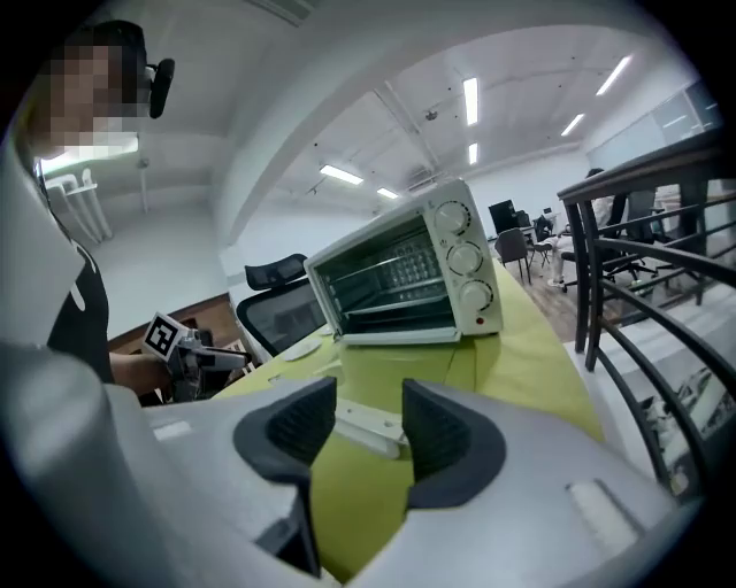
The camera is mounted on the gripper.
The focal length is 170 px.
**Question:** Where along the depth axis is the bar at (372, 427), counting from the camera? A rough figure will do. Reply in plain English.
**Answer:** It's 14 cm away.

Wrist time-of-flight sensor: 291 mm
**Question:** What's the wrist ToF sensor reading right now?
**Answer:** It reads 291 mm

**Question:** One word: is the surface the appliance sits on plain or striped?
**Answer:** Plain

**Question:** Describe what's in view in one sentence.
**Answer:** A gripper with dark jaw pads points at a white toaster oven on a table, with a person holding another device on the left and an office with chairs and a railing behind.

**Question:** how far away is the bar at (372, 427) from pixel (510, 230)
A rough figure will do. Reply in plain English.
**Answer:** Just about 274 cm.

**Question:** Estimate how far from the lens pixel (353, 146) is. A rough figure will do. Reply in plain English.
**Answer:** That's 289 cm.

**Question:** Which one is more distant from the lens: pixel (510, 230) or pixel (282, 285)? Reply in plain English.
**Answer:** It's pixel (510, 230).

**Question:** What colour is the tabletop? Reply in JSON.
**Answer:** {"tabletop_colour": "yellow-green"}

